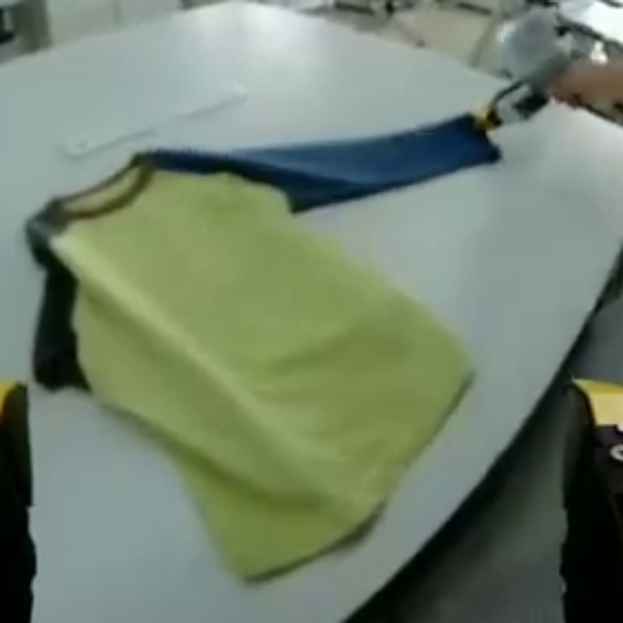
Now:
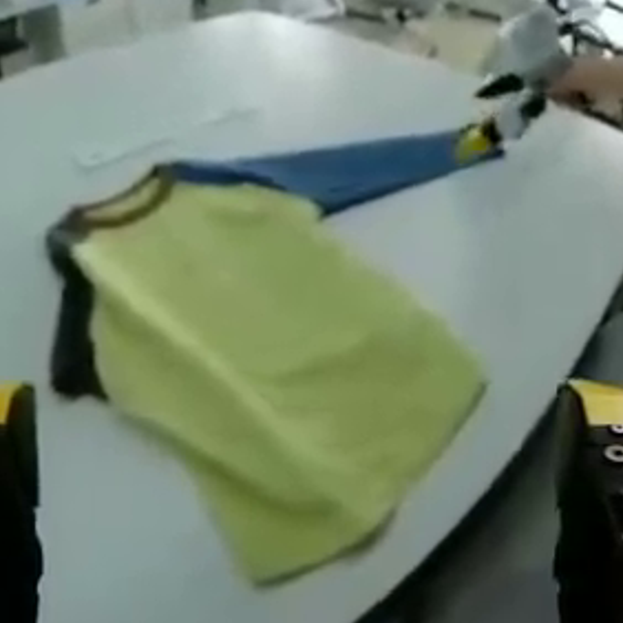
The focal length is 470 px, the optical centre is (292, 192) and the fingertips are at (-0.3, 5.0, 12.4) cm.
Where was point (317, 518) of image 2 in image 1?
[306, 510]
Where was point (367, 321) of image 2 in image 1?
[352, 310]
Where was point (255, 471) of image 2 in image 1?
[241, 462]
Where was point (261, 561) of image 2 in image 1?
[251, 556]
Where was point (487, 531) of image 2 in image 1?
[477, 524]
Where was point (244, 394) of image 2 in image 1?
[228, 384]
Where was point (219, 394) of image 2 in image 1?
[204, 385]
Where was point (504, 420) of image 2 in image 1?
[496, 411]
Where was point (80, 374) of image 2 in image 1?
[63, 365]
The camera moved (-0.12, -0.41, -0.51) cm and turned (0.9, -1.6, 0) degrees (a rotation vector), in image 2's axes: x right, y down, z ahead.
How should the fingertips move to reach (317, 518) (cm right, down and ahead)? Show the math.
Match in image 1: (306, 510)
Lens distortion: too large to triangulate
Depth by eye ≈ 23.0 cm
Right of the camera ≈ 1.4 cm
Down from the camera ≈ 19.4 cm
Offset = (right, down, depth) − fingertips = (1.4, 19.4, 23.0) − (-0.3, 5.0, 12.4) = (1.7, 14.4, 10.6) cm
Between the fingers? no
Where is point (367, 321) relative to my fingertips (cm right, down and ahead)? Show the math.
Match in image 1: (352, 310)
Lens distortion: small
Without the rotation = (352, 310) rotated by (-0.9, 1.6, 0) degrees = (366, 318)
Parallax in y = 318 − 321 = -3 px, too small to triangulate
Depth by eye ≈ 36.7 cm
Right of the camera ≈ 6.1 cm
Down from the camera ≈ 10.5 cm
Offset = (right, down, depth) − fingertips = (6.1, 10.5, 36.7) − (-0.3, 5.0, 12.4) = (6.4, 5.5, 24.3) cm
Between the fingers? no
